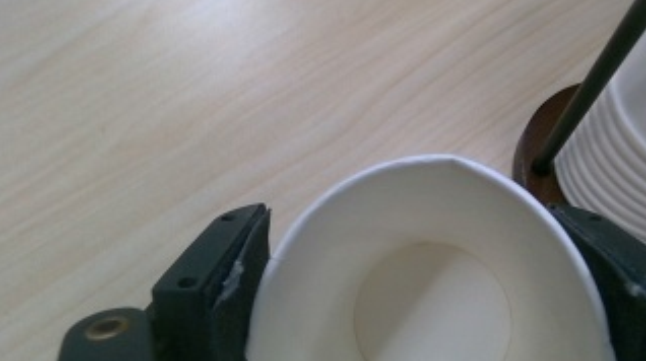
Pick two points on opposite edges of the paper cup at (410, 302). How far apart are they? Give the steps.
Actual size ≈ 6.0 cm
Edge pixels: (256, 302), (600, 302)
Apparent size = 600 − 256 = 344 px
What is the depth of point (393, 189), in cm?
9.2
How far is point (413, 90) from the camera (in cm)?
21.6
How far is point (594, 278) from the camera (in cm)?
7.8
